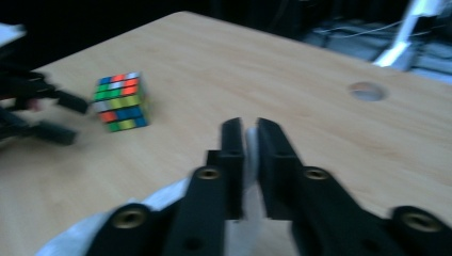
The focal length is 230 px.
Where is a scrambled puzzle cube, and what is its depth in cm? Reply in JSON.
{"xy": [119, 101], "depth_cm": 29.4}
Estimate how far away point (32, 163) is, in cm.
29.7
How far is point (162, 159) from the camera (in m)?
0.284
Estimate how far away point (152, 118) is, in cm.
33.9
